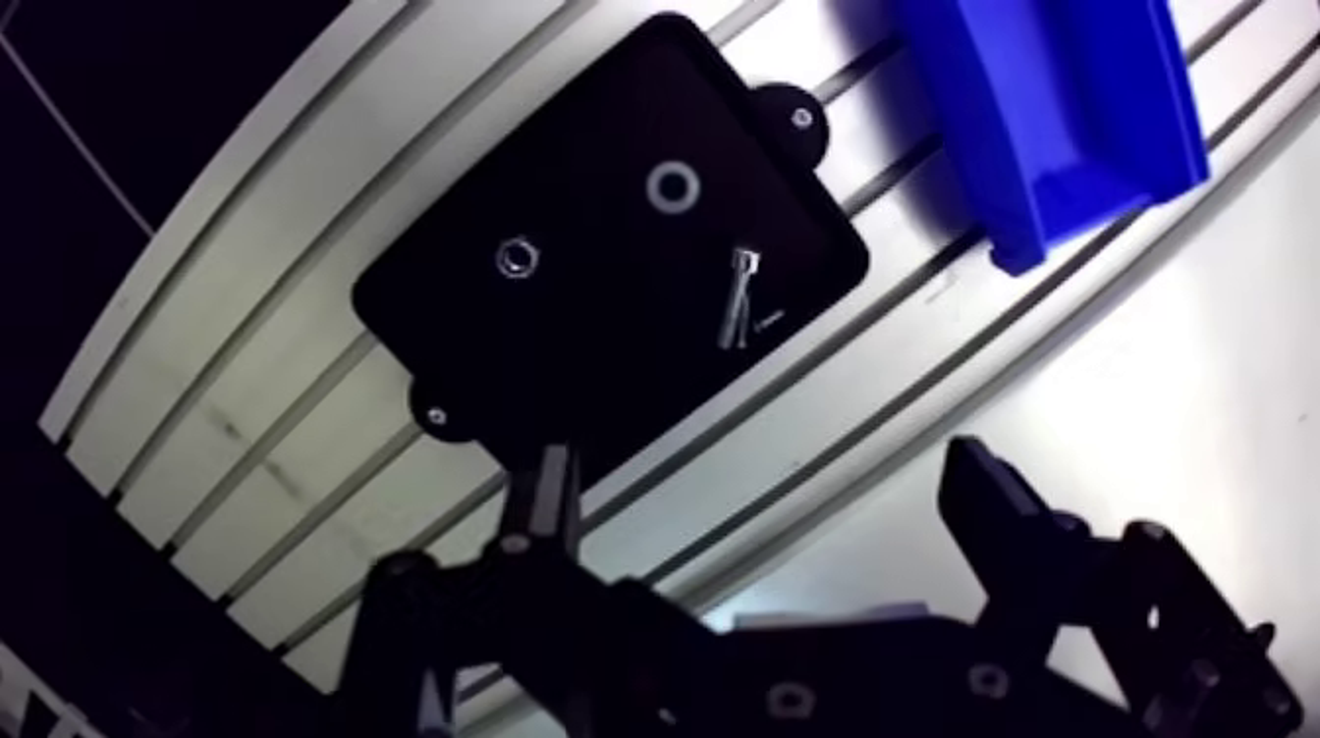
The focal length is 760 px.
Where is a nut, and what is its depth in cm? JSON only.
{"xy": [515, 256], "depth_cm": 33.3}
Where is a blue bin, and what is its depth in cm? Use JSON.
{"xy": [1042, 101], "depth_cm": 31.2}
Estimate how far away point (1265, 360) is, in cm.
35.4
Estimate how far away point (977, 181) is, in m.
0.306
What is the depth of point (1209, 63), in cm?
29.8
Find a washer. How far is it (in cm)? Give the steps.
Position in the image: (674, 185)
Endpoints: (647, 188), (700, 188)
Span in pixels = 700 - 647 = 53 px
True span ≈ 2.3 cm
Depth = focal length · true span / span in pixels = 760 · 2.3 / 53 = 33.0 cm
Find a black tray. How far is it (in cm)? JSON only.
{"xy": [588, 364], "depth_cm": 35.3}
